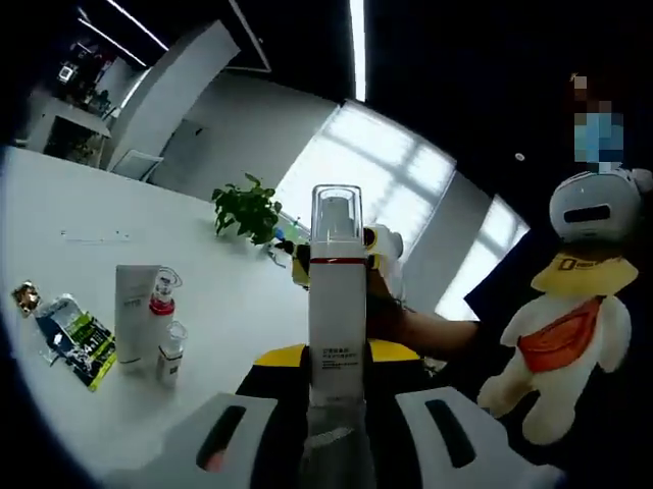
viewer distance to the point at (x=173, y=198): 0.99 m.
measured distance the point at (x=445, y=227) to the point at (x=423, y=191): 0.53 m.
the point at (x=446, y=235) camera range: 2.41 m.
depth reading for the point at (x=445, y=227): 2.41 m.
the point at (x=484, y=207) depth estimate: 2.37 m.
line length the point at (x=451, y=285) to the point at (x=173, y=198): 2.92 m.
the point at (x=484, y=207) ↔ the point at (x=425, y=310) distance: 1.60 m.
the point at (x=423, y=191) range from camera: 2.46 m.
